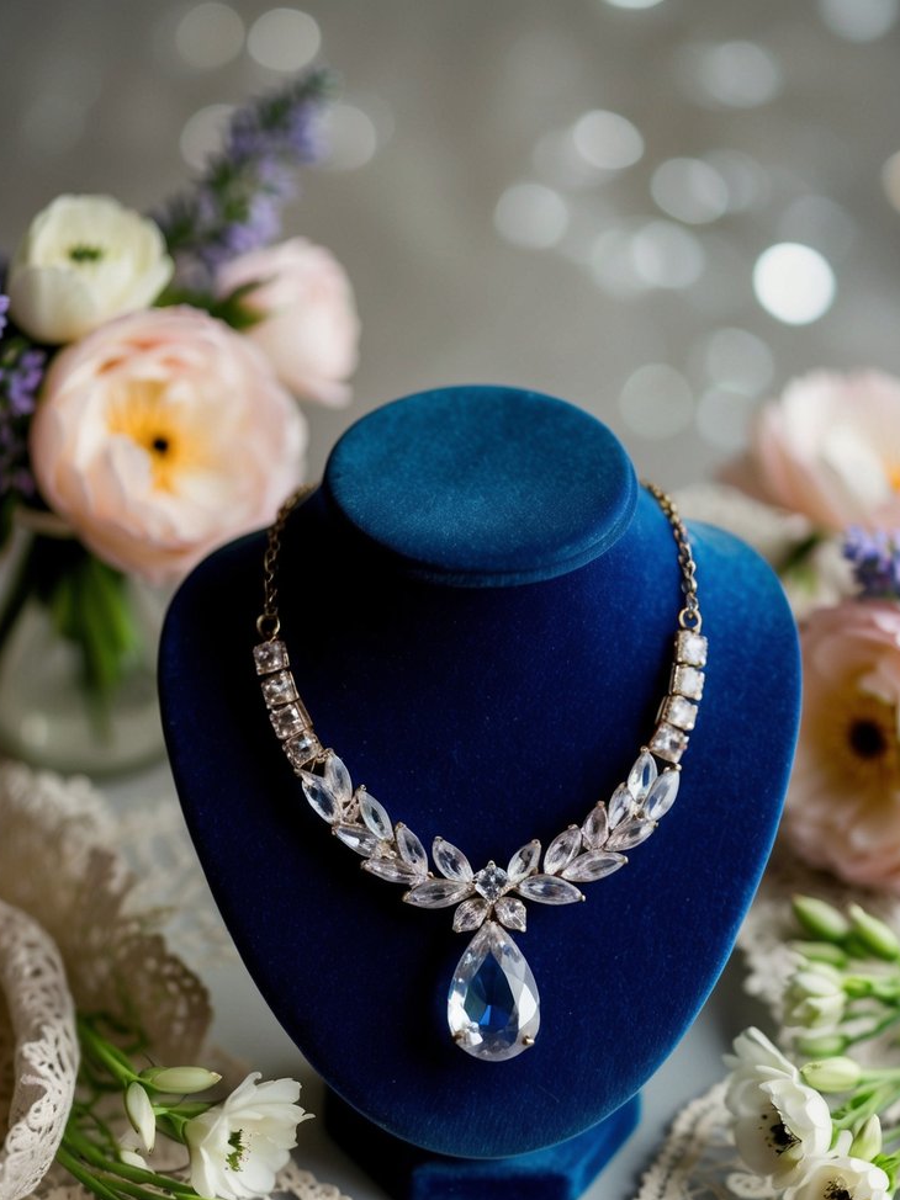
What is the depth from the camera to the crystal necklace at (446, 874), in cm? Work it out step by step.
Edge pixels: (294, 499), (503, 1061)
True size across the line of sight ≈ 15.2 cm
Size in the image = √((503 − 294)² + (1061 − 499)²) = 600 px
Focal length ≈ 2490 px
Depth = focal length × true size ÷ size in the image = 2490 × 15.2 ÷ 600 = 63.1 cm
